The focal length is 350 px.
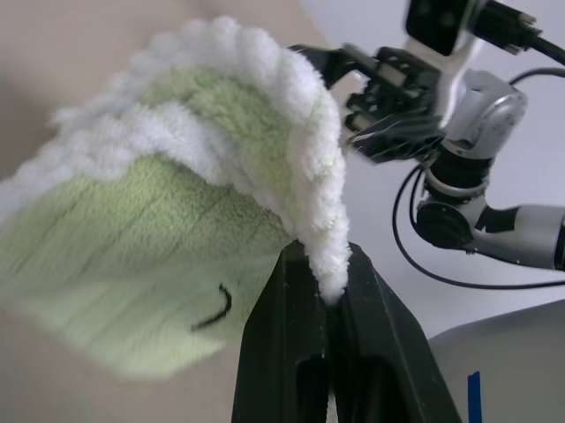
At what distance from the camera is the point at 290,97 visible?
66 millimetres

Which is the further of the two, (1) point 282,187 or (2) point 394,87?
(2) point 394,87

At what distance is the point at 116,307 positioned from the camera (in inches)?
5.17

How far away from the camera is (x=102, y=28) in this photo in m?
0.260

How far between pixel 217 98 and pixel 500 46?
8.12 inches

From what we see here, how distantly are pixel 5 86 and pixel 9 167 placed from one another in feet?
0.187

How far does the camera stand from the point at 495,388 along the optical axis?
11.21 inches

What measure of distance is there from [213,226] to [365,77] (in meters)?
0.177

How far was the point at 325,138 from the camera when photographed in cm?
6.5

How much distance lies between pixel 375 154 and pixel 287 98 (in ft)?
0.403

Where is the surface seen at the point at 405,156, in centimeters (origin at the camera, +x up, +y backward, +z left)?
(3.3, -19.9, -7.1)

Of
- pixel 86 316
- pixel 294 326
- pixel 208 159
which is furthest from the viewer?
pixel 86 316

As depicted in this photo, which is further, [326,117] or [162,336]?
[162,336]

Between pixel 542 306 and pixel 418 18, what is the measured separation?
0.296 meters

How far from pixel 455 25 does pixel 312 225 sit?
199 millimetres

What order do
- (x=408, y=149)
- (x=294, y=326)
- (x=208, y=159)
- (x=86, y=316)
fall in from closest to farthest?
(x=294, y=326) < (x=208, y=159) < (x=86, y=316) < (x=408, y=149)

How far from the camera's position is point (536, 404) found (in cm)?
26.3

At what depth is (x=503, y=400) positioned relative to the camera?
0.275 metres

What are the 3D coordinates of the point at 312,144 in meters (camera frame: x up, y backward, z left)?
(0.013, -0.065, -0.006)

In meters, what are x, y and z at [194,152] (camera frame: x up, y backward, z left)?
(0.015, -0.083, 0.021)

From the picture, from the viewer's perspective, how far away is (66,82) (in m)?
0.225

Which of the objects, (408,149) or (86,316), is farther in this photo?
(408,149)

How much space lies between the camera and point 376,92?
0.754 ft
